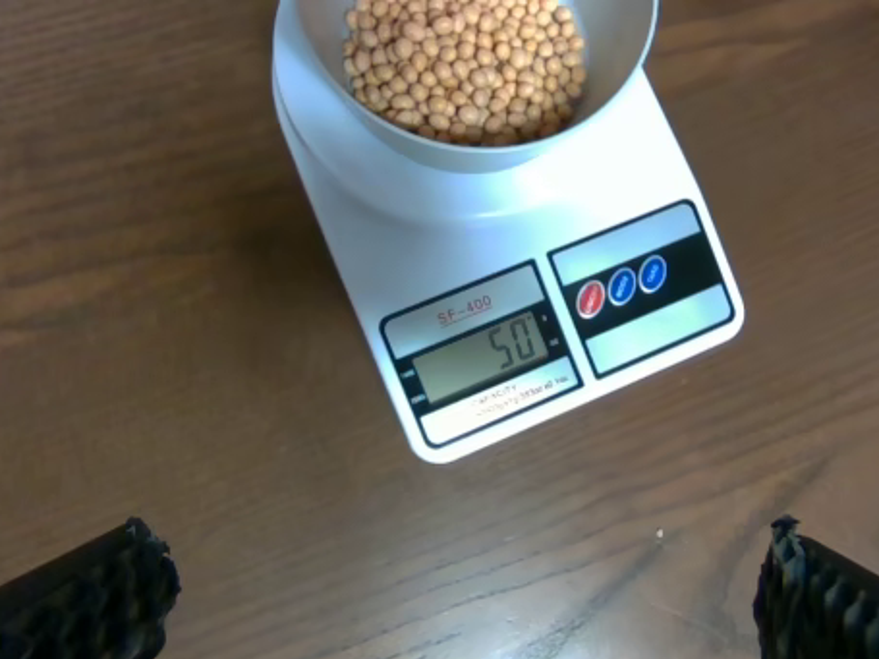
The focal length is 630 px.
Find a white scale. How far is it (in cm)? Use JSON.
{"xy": [524, 310], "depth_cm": 25.2}
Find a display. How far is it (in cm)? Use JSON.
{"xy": [501, 348], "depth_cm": 25.1}
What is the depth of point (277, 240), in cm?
26.7
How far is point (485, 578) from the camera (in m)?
0.26
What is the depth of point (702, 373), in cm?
27.6
